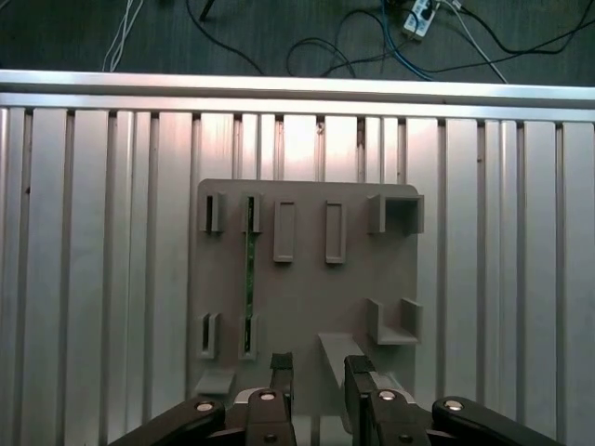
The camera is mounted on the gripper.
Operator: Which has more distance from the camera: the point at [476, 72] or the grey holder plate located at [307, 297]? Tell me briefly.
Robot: My answer is the point at [476, 72].
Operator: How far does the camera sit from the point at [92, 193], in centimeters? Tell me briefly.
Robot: Looks like 34.6cm.
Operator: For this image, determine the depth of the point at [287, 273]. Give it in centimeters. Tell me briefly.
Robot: Roughly 34.2cm from the viewpoint.
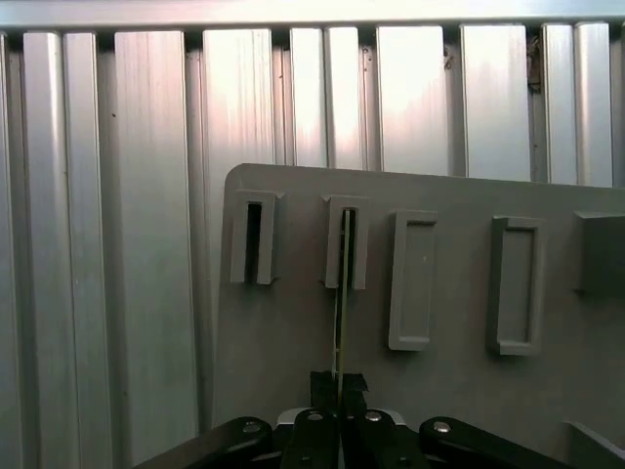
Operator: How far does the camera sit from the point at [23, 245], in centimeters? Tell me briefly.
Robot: Looks like 17.3cm.
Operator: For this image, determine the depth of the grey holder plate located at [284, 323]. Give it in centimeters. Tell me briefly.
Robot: Roughly 16.6cm from the viewpoint.
